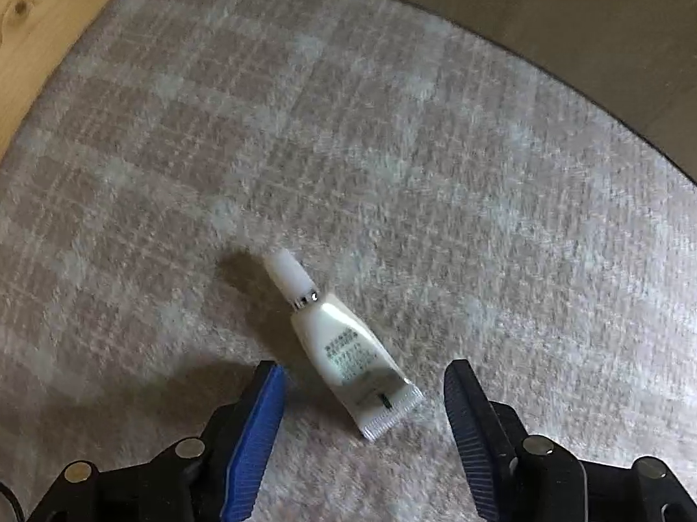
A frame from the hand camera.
- Determine whether the small white tube located at (342,348) is narrower than 3 centimetres. Reply YES or NO.
- YES
- Give me the range from the camera to the small white tube located at (342,348). Use centimetres. Round it. Write numbers in words.
- Eleven centimetres
- How long is the small white tube located at (342,348) physically? Use centimetres. Round it. Write numbers in words.
- Six centimetres
